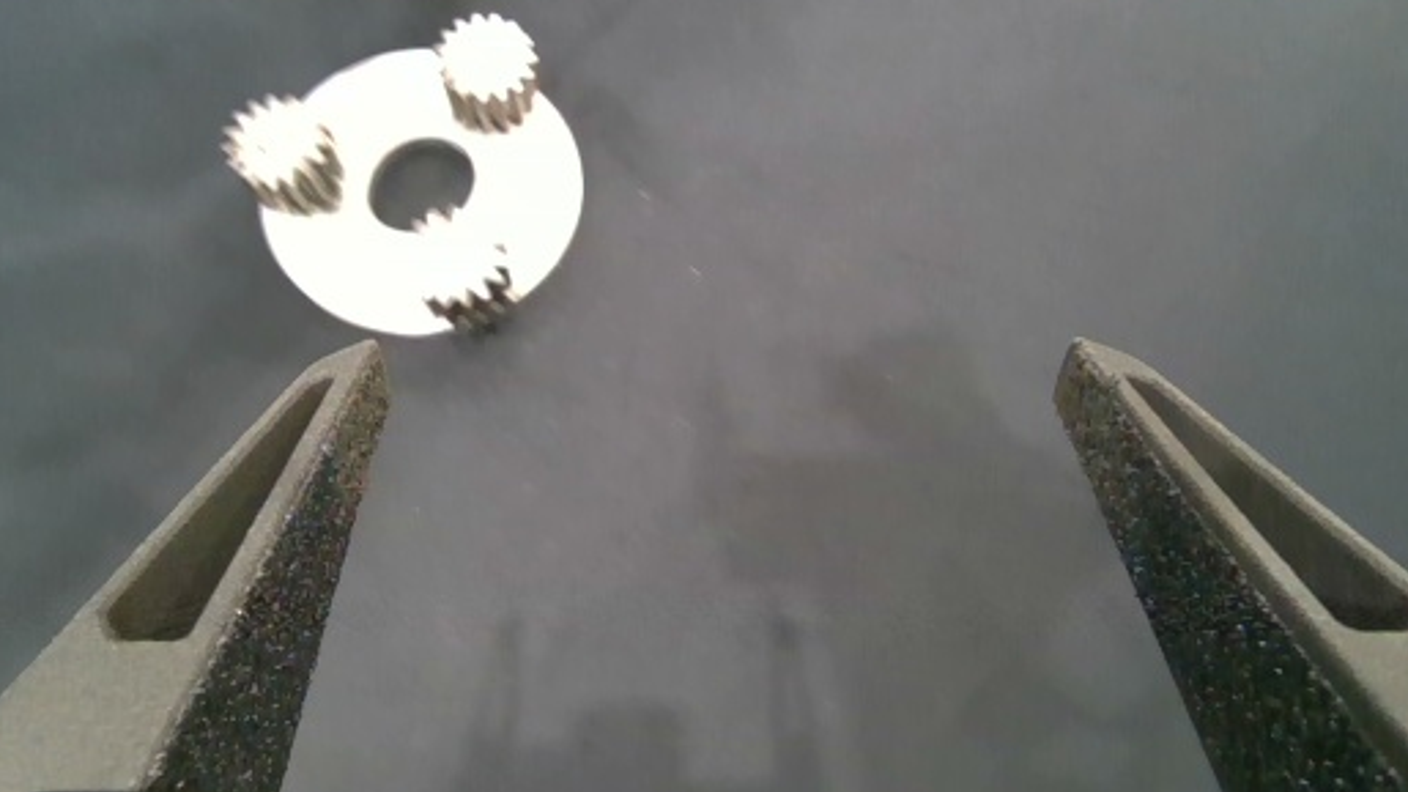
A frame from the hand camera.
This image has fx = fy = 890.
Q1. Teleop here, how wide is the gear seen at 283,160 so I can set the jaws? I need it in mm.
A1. 44 mm

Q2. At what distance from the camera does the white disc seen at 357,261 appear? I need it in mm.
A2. 385 mm

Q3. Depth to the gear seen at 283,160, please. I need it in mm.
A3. 371 mm

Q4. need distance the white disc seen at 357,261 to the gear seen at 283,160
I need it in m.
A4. 0.050 m

